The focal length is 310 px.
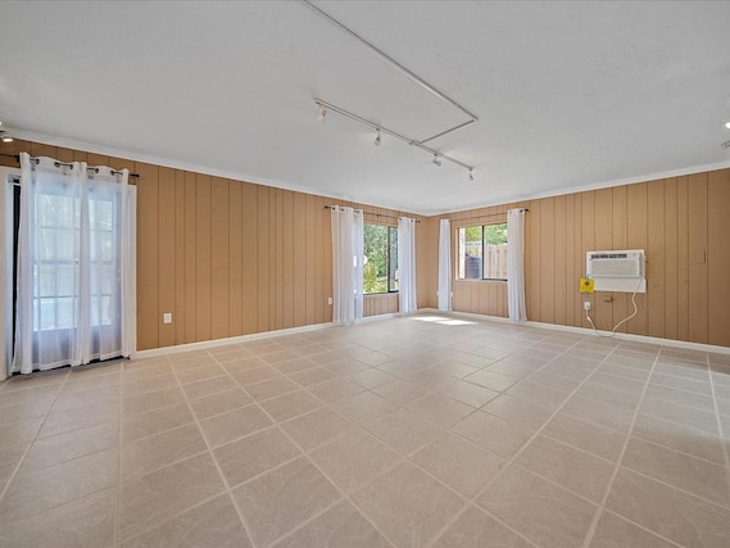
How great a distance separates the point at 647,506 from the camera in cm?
131

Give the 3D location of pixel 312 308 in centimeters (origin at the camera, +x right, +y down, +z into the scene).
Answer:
(-88, 60, 536)

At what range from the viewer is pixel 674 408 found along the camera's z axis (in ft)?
7.14

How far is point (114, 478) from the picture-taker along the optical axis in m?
1.67

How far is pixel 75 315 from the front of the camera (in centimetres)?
344

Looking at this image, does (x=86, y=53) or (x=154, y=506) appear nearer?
(x=154, y=506)

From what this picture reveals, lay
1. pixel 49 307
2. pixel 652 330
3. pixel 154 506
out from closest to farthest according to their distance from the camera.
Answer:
pixel 154 506
pixel 49 307
pixel 652 330

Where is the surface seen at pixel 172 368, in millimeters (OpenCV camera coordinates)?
(-2032, 1014, 3406)

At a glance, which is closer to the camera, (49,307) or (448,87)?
(448,87)

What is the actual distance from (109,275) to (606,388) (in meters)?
5.16

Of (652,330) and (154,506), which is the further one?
(652,330)

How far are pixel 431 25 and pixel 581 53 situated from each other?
0.97 metres

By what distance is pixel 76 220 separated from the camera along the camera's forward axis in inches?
136

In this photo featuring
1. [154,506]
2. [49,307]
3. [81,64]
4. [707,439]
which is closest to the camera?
[154,506]

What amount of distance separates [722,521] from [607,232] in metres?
4.28

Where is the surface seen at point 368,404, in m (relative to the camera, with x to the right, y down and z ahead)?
(0.04, 1.03, 2.41)

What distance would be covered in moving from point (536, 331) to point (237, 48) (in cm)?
523

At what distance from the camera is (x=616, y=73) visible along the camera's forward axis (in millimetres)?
1981

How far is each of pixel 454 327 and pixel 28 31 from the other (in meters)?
5.46

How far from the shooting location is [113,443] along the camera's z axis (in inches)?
78.8

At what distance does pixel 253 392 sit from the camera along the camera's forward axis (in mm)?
2737

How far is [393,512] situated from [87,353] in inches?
147

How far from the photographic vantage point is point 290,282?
5.10m
